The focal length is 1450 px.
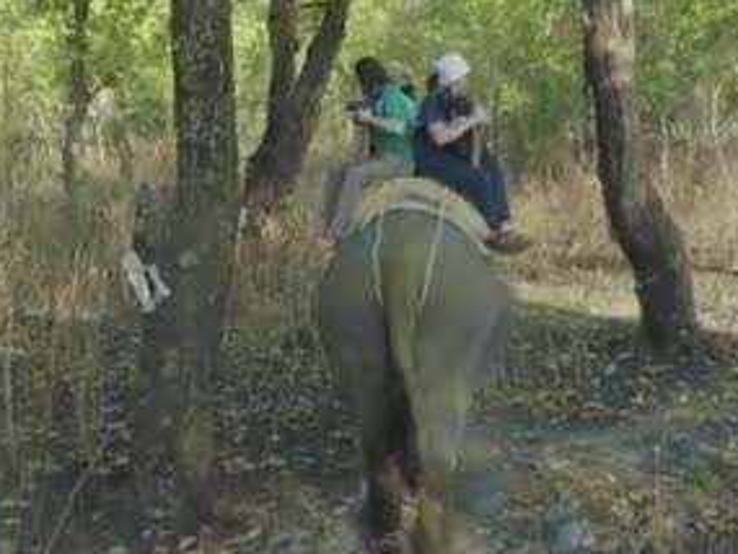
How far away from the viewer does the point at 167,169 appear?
13.9 metres

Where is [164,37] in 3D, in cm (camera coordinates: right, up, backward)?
(-481, 563, -3394)

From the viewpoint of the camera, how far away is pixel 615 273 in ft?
41.4

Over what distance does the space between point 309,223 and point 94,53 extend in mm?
17826

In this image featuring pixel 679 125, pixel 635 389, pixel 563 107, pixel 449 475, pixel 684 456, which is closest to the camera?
pixel 449 475

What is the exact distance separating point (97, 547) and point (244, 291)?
529 cm

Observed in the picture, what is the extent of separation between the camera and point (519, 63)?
37.5 metres

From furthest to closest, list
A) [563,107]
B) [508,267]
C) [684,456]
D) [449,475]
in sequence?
1. [563,107]
2. [508,267]
3. [684,456]
4. [449,475]

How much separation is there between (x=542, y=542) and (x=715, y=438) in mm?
1763

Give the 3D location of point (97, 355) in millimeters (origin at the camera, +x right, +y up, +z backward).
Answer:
(-1626, -472, -8700)

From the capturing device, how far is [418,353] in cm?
497

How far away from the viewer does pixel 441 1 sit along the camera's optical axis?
139 ft

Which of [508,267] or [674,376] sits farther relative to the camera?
[508,267]

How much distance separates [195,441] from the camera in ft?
18.4

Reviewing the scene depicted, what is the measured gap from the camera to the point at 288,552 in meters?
5.48

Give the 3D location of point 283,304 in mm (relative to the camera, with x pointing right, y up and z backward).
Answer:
(-608, -193, -10345)

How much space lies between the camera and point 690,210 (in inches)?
601

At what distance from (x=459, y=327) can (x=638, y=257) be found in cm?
397

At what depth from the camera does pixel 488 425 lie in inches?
291

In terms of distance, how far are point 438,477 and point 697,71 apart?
88.8 ft

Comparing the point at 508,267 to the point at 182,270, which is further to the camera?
the point at 508,267

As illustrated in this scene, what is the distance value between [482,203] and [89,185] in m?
9.24

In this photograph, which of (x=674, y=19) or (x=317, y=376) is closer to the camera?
(x=317, y=376)
